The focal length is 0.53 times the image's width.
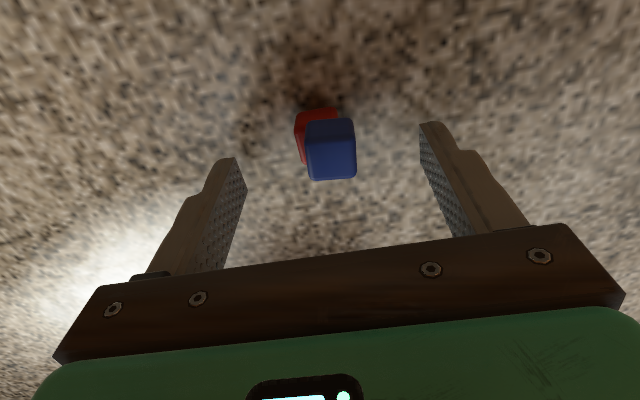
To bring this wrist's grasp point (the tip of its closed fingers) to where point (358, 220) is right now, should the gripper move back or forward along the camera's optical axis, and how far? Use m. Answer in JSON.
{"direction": "forward", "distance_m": 0.041}

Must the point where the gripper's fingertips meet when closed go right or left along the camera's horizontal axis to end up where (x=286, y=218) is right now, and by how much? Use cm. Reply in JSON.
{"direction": "left", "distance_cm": 2.3}

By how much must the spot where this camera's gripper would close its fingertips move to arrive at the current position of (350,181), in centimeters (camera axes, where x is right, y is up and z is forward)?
(1.3, -0.9, 2.5)

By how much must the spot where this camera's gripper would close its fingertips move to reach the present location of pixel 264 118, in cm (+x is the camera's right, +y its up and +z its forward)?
(-3.0, 2.0, 0.5)

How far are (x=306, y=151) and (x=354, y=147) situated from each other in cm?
1.8

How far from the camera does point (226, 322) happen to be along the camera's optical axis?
71 millimetres

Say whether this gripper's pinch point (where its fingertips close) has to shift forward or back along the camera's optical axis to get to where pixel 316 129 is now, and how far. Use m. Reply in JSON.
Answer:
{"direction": "back", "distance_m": 0.027}

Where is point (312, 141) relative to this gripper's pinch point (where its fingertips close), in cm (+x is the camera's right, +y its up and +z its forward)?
(-0.6, 0.3, -3.2)

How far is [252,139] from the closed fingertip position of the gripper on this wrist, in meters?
0.041

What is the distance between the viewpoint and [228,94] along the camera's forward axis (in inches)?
6.37

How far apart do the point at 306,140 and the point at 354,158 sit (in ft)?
0.066

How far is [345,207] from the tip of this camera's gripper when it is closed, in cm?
4.4

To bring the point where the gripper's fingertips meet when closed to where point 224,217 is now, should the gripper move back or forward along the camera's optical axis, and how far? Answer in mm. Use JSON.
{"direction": "back", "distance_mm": 24}

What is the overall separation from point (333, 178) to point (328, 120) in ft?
0.079

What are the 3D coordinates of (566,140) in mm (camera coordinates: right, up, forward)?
(122, 29, 173)

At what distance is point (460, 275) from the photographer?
6.8 centimetres

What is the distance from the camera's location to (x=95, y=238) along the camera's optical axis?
21.7 cm

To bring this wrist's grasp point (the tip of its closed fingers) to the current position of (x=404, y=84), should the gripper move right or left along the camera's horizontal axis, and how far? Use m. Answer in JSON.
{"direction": "right", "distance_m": 0.035}

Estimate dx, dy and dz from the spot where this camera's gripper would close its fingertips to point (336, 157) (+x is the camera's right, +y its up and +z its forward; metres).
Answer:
(0.003, -0.003, -0.029)

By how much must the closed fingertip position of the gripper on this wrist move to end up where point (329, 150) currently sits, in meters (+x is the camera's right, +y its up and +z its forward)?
(0.000, 0.000, -0.030)
